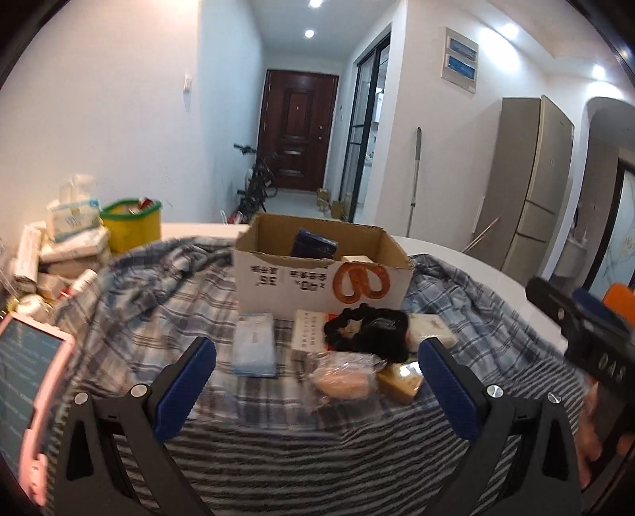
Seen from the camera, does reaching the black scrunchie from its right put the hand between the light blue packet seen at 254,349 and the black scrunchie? No.
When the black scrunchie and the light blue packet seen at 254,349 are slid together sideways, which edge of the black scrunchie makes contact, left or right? Left.
